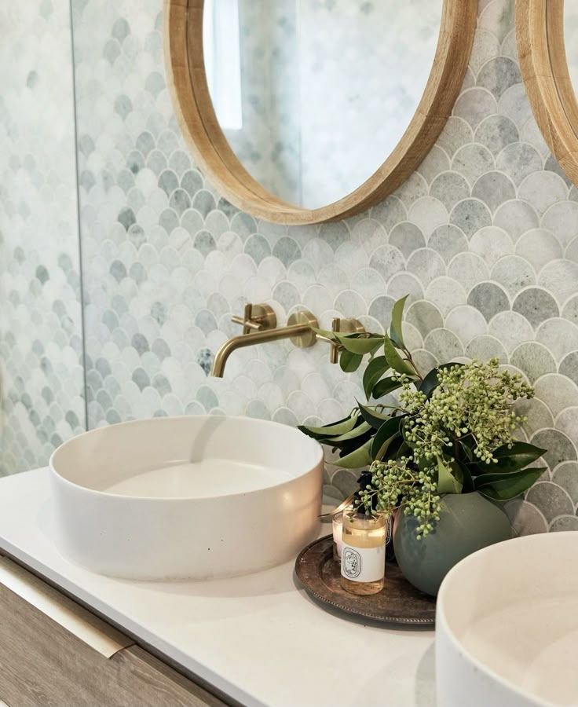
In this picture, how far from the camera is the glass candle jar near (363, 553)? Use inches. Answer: 61.8 in.
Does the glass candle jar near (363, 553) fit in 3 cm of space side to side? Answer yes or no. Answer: No.
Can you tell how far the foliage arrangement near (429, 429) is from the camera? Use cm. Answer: 151.9 cm.
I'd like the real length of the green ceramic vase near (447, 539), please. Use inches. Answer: 5.7 in.
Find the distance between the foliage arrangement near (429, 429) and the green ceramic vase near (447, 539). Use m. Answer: 0.140 m.
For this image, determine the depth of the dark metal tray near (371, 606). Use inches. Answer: 60.7 in.
